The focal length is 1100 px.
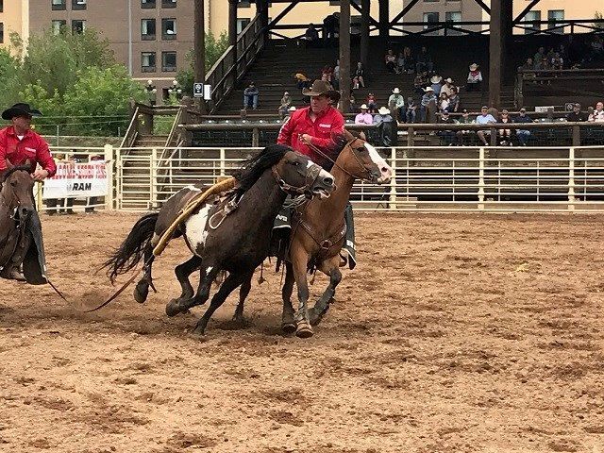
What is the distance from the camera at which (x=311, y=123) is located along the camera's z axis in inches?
360

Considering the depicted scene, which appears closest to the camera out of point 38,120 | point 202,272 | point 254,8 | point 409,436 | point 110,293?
point 409,436

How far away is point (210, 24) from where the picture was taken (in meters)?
70.1

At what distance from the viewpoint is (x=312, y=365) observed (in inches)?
288

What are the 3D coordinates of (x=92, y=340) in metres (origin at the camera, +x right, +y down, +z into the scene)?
(-1.55, 0.85, 8.18)

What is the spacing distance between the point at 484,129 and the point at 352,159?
15.0 metres

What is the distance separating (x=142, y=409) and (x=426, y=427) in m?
1.54

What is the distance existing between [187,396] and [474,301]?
4.79 m

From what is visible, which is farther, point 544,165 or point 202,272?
point 544,165

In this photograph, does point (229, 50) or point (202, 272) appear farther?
point (229, 50)

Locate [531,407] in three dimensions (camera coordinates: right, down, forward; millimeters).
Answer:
(1282, 1008, 6141)

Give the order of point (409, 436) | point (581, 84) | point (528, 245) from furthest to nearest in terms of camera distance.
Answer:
point (581, 84) → point (528, 245) → point (409, 436)

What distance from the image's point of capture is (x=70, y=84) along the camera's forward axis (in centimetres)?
5672

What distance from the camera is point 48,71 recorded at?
2254 inches

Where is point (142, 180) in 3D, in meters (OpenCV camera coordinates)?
(-3.61, -1.03, 24.86)

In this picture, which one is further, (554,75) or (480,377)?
(554,75)

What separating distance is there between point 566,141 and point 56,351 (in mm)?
16970

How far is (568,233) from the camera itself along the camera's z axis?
17.3 metres

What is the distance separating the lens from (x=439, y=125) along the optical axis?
76.1ft

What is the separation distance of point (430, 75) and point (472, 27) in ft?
104

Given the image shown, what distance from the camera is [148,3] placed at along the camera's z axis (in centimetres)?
7112

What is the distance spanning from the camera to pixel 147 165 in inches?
1032

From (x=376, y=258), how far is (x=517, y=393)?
7.71 meters
